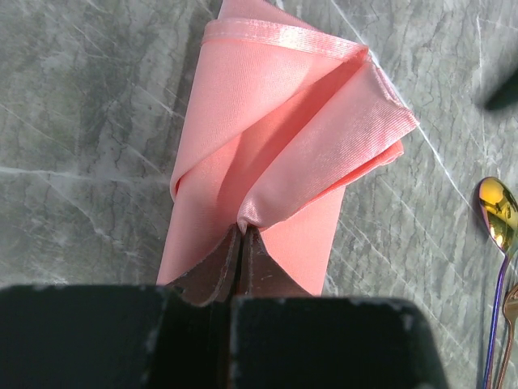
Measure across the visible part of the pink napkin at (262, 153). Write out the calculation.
Real span ≈ 7.3 cm
Edges: (182, 135), (361, 176)
Span in pixels = sqrt((361 - 182)^2 + (176 - 135)^2) = 184 px
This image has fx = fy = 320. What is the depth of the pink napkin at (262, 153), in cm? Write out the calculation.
Depth = focal length * real span / span in pixels = 320 * 7.3 / 184 = 12.7 cm
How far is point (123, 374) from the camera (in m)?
0.029
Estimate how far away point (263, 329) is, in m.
0.031
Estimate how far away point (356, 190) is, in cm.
18.3
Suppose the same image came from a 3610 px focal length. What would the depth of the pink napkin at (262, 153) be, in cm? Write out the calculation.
Depth = focal length * real span / span in pixels = 3610 * 7.3 / 184 = 143.2 cm
